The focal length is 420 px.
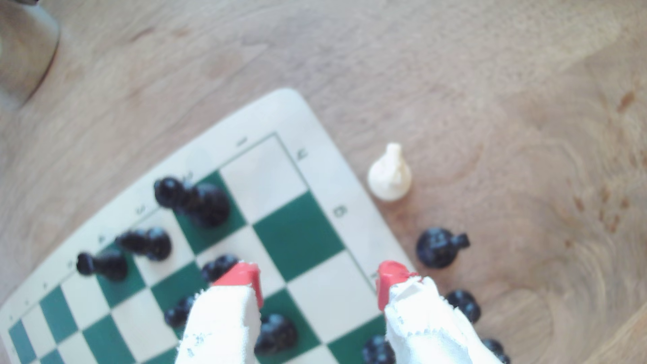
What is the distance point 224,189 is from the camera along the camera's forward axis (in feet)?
0.723

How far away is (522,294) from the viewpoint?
0.654 feet

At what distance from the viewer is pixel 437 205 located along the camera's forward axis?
0.694 feet

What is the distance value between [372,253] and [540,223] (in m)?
0.095

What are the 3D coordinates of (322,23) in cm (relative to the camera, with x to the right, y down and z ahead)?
(-1.1, -10.2, 23.6)

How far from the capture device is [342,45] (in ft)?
0.761

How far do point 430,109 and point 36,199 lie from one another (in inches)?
11.20

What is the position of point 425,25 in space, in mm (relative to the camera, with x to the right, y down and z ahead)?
(52, -101, 231)

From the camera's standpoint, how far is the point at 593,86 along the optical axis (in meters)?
0.217

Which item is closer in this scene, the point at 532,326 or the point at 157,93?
the point at 532,326

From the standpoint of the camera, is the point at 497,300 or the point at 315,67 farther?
the point at 315,67

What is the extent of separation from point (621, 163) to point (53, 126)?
1.324 ft

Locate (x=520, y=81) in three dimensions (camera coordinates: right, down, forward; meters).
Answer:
(0.108, -0.066, 0.221)

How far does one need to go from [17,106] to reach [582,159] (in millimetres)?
438

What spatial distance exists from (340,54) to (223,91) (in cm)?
7.2

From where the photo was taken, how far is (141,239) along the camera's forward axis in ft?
0.620

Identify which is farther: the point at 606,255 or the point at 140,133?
the point at 140,133

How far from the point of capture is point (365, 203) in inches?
8.40

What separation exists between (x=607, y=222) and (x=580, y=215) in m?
0.023

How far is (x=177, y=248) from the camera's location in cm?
21.6

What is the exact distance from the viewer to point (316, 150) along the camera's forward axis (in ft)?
0.723
